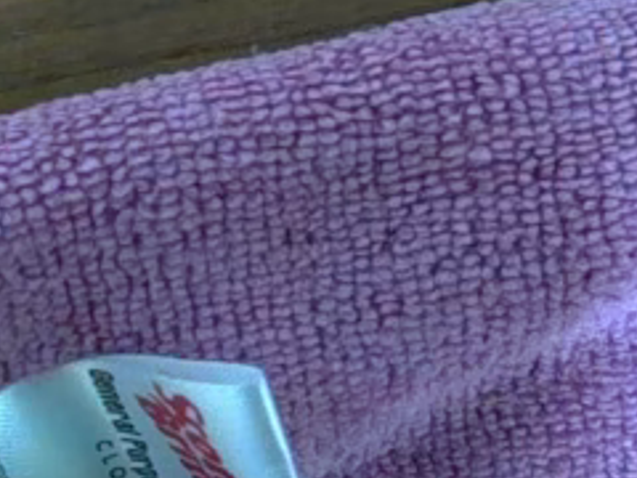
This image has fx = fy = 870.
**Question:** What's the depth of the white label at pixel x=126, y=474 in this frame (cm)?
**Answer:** Looks like 7.8 centimetres.

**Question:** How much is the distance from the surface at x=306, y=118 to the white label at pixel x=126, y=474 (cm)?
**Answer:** 3.7 centimetres

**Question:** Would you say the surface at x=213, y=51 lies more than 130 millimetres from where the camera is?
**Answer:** No.

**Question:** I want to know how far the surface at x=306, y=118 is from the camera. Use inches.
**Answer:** Approximately 3.0 inches.

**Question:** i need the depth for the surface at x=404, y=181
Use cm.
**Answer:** Close to 8.0 centimetres.

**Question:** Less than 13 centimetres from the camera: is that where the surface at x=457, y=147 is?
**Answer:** Yes.

